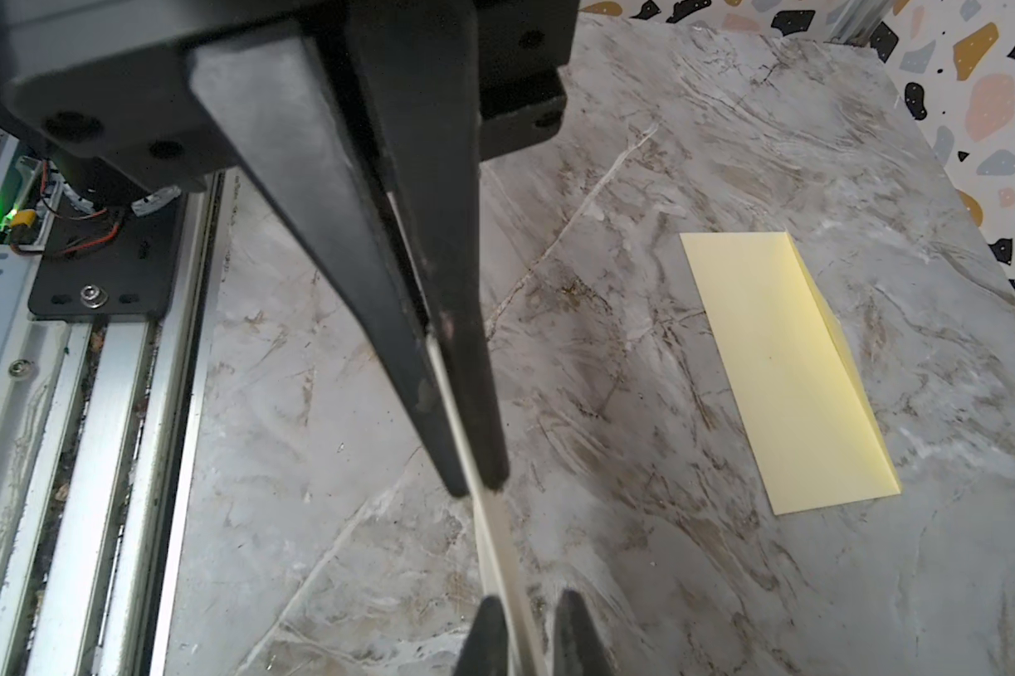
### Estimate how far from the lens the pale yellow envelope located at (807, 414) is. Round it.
42cm

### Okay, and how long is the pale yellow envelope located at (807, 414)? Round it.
22cm

